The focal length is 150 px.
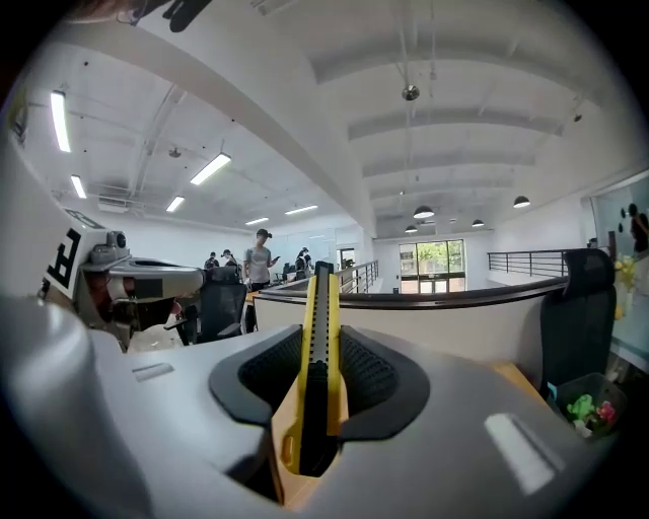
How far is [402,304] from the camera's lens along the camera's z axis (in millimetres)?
531

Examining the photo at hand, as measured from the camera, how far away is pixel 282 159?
335.7 cm

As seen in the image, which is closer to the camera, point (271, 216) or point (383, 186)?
point (383, 186)

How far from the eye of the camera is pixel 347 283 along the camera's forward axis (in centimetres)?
264.1

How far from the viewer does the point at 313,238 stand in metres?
5.987

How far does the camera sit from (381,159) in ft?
11.430

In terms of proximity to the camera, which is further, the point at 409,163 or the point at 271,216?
the point at 271,216

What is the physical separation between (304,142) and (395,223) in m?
6.399

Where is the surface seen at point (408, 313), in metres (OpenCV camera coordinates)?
(0.302, 0.212, 0.502)

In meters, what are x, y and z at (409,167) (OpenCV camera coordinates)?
(2.259, -2.364, 3.517)

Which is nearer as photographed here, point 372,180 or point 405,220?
point 372,180

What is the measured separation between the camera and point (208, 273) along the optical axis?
1345mm

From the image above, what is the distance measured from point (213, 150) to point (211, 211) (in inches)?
136.05

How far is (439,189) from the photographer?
4238 millimetres

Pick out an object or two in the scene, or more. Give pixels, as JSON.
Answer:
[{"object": "knife", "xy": [316, 325]}]

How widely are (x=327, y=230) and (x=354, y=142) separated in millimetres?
3363

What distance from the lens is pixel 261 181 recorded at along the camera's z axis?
423.3 centimetres

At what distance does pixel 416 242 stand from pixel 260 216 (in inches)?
285.98
